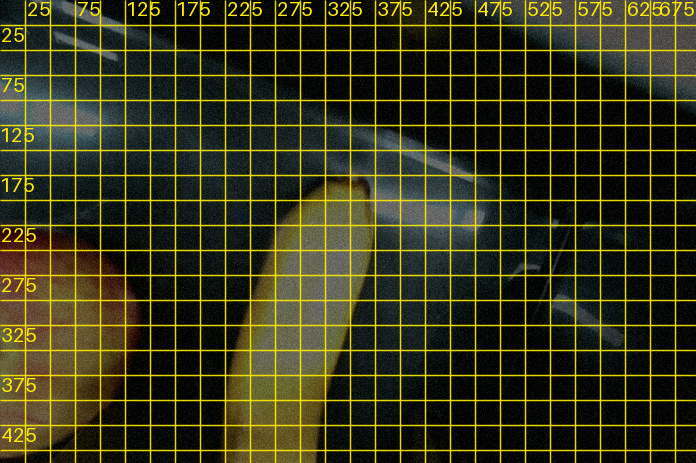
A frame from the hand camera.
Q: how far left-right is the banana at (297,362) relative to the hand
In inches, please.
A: right: 0.4
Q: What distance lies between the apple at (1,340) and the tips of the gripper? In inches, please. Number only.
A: 3.4
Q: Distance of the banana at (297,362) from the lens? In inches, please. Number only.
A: 6.3
